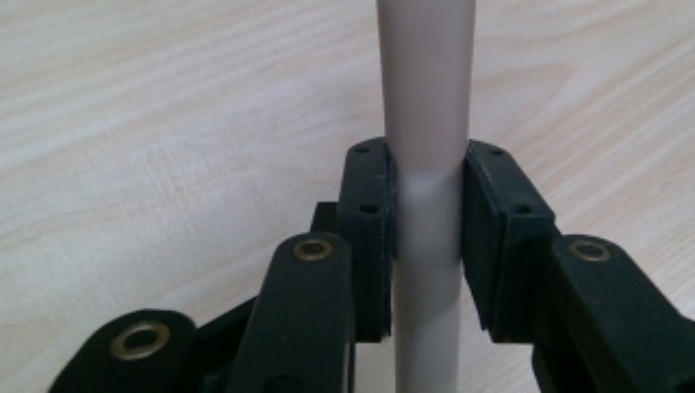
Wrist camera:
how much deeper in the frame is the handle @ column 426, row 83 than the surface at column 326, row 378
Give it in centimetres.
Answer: 3.0
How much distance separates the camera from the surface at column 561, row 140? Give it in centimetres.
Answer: 17.3
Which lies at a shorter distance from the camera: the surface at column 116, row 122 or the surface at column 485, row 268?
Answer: surface at column 485, row 268
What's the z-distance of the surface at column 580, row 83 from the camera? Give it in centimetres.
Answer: 18.0
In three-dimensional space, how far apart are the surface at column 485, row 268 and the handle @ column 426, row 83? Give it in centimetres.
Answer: 3.5
